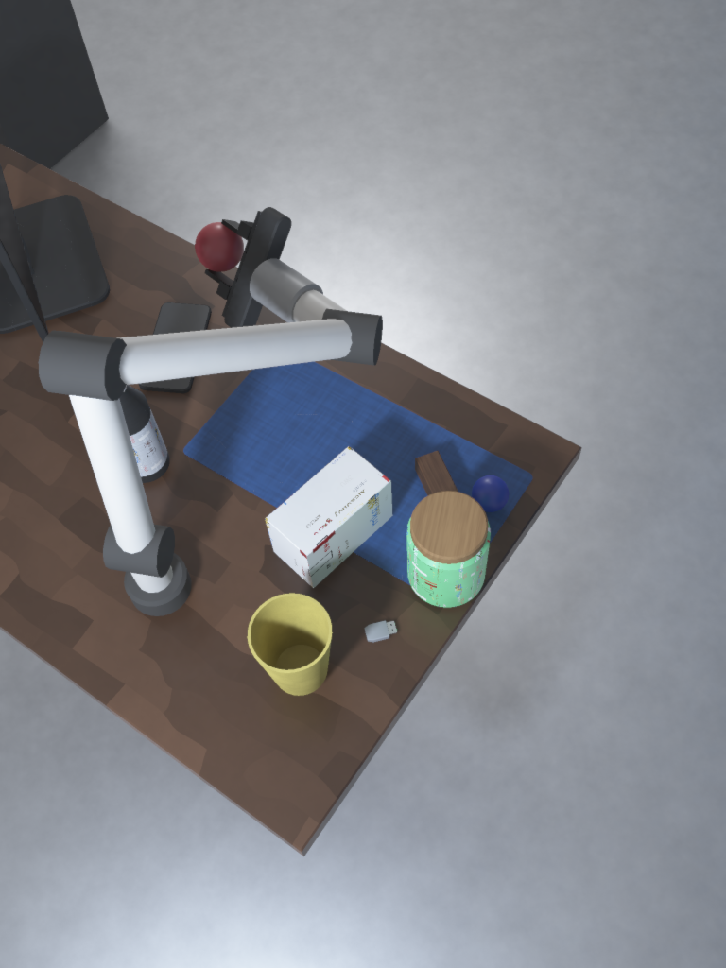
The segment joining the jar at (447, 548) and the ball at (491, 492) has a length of 14.7 centimetres.
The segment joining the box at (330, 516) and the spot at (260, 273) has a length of 27.7 centimetres.
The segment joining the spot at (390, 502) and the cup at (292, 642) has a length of 19.3 centimetres.
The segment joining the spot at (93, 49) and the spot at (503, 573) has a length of 184.3 centimetres.
